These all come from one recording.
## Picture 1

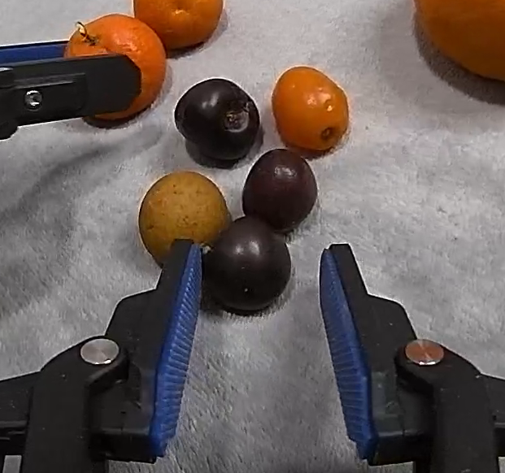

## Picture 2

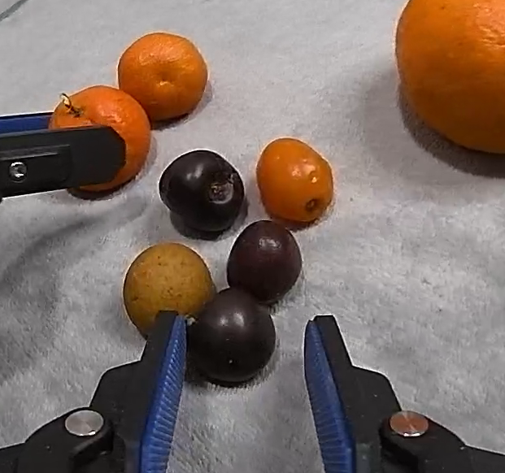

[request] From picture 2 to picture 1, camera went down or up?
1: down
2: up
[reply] 1
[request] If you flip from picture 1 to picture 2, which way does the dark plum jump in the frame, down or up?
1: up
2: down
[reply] 2
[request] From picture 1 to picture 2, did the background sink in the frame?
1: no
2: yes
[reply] 2
